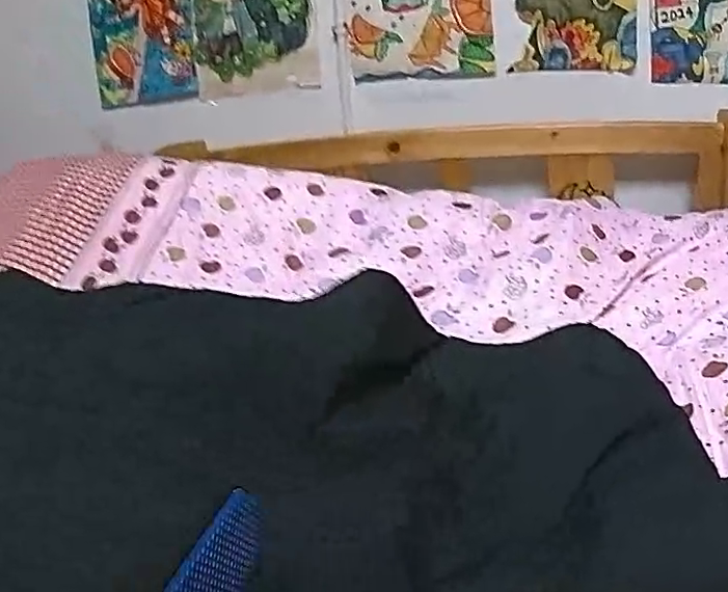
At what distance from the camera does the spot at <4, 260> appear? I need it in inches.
21 inches.

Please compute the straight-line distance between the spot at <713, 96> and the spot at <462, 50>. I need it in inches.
I'd say 18 inches.

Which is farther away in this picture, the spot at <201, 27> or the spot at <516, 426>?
The spot at <201, 27> is further away.

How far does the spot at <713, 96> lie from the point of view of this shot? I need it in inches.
The depth is 38 inches.

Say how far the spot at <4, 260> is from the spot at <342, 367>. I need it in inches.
It's about 18 inches.

